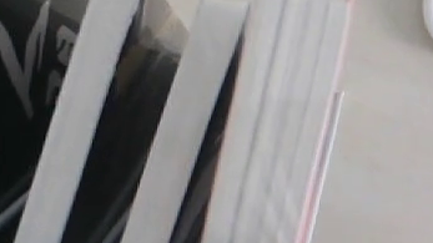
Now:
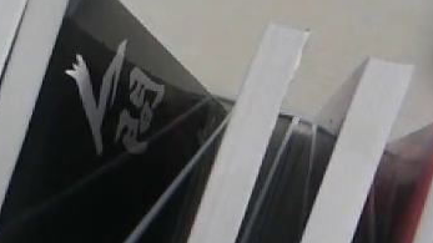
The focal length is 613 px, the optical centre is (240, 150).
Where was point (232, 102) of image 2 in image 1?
[179, 55]
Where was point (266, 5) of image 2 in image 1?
out of view
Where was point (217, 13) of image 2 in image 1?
out of view
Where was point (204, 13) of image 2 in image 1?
out of view
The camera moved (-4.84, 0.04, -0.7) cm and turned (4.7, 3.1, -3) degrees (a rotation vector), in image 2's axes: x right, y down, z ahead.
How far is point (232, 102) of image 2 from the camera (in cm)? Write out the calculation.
Same point in image 1: (179, 55)
Lens distortion: small
With the camera's turn undone = (179, 55) rotated by (-4.7, -3.1, 3) degrees = (150, 102)
Shift in x = 150 - 232 = -82 px
Pixels from centre = 150 - 240 = -90 px
Depth = (focal length * move right - pixels from centre * move ahead) / shift = (613 * (-4.84) - (-90) * (-0.7)) / (-82) = (-2966.92 - 63) / (-82) = -3029.92 / (-82) = 37.0 cm
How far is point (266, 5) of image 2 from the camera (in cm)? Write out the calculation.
Same point in image 1: out of view, so can't triangulate
Depth ≈ 37.6 cm
